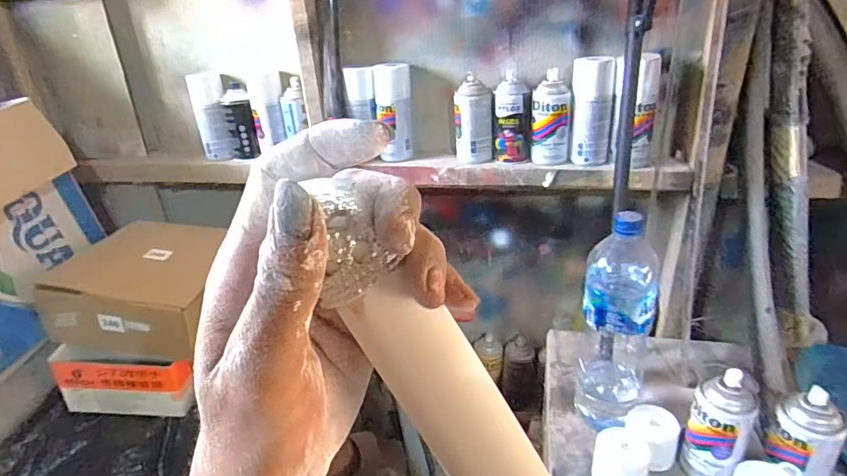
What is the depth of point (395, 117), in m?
0.882
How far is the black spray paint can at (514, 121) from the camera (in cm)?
87.5
